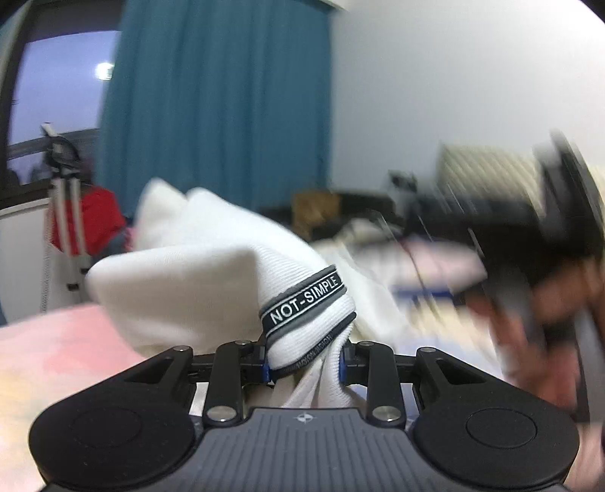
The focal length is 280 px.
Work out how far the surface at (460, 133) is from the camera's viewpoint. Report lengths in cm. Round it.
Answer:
136 centimetres.
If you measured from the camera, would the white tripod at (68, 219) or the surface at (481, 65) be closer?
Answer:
The white tripod at (68, 219).
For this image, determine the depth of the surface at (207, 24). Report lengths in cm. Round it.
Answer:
123 centimetres.
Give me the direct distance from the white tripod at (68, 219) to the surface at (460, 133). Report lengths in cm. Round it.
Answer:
206 centimetres.
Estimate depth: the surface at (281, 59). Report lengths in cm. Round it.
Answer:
159 centimetres.
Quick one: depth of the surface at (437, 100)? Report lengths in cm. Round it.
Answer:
141 centimetres.
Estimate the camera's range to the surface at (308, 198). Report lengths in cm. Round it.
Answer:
170 centimetres.
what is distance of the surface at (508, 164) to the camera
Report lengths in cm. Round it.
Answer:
113 centimetres.
